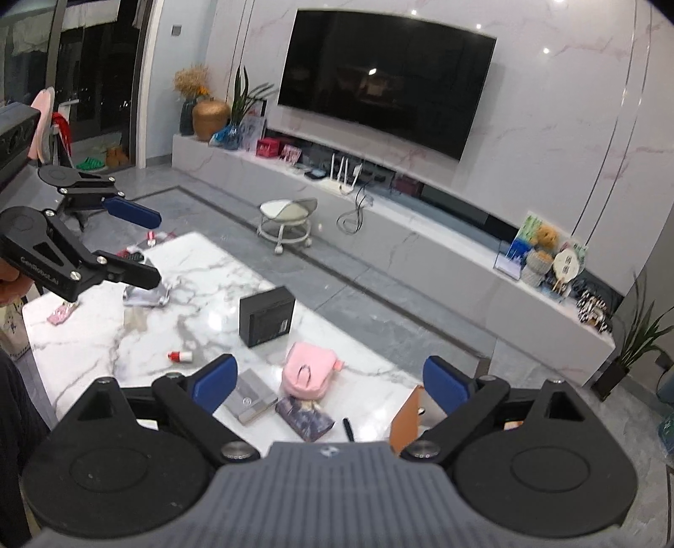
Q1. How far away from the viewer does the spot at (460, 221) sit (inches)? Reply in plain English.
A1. The spot at (460, 221) appears at a camera distance of 67.1 inches.

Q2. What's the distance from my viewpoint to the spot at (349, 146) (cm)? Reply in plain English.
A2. From where the picture was taken, the spot at (349, 146) is about 178.3 centimeters away.

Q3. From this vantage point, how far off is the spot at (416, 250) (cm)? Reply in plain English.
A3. The spot at (416, 250) has a depth from the camera of 154.5 centimeters.

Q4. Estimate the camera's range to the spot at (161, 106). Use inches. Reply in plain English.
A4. The spot at (161, 106) sits 85.4 inches from the camera.

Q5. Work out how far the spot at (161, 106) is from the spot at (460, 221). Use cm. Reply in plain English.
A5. The straight-line distance between the spot at (161, 106) and the spot at (460, 221) is 258.9 centimeters.

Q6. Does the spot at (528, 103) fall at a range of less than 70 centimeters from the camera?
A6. No

